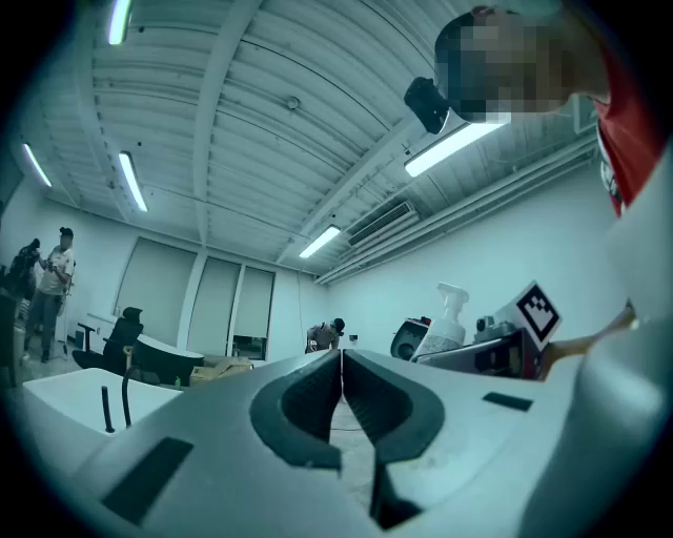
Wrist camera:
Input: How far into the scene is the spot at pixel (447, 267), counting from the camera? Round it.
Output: around 2.3 meters
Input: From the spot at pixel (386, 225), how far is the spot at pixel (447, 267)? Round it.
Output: around 1.2 meters
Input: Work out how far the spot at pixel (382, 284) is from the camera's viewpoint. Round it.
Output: around 3.2 meters
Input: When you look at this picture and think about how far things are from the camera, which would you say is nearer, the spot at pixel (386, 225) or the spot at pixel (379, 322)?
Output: the spot at pixel (386, 225)
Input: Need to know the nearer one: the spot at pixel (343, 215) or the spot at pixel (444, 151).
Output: the spot at pixel (444, 151)
